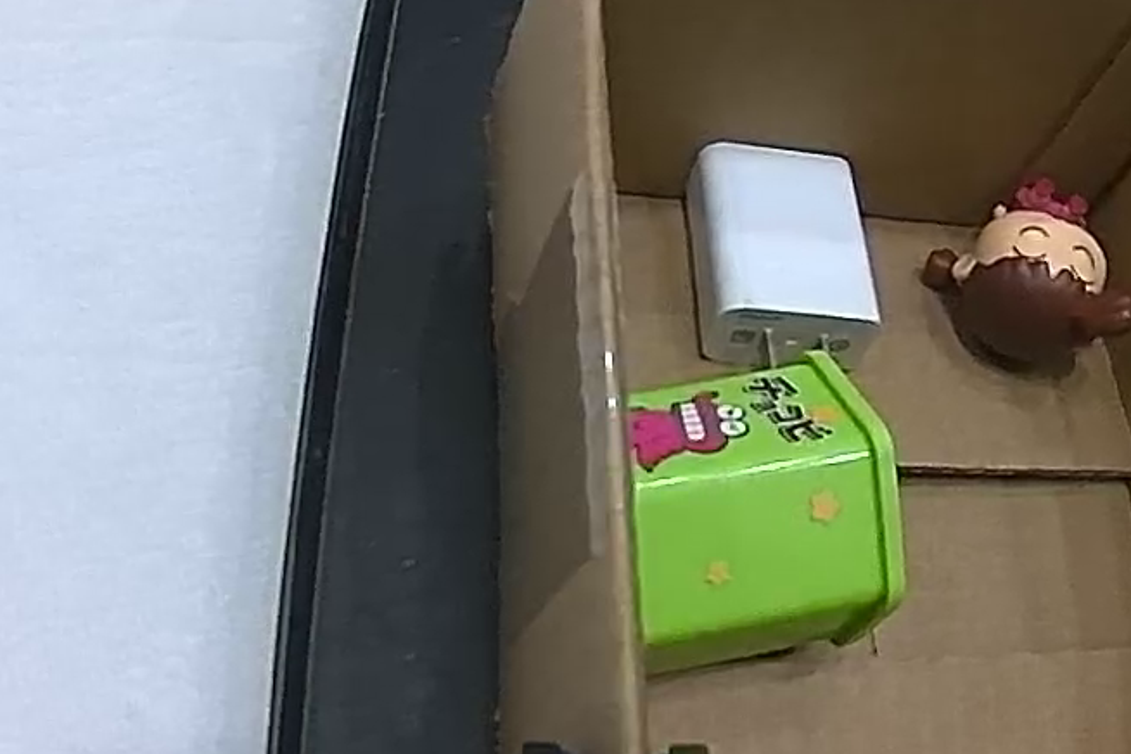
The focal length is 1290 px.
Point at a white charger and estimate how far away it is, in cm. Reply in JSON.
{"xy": [785, 246], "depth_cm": 27.3}
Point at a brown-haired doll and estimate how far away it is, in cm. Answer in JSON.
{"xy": [1033, 294], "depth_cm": 27.9}
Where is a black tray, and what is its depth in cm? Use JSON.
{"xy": [358, 355], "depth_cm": 27.4}
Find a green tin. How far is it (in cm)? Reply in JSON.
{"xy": [760, 511], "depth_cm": 21.7}
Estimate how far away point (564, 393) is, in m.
0.176
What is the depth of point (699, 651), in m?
0.226
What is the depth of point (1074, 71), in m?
0.265
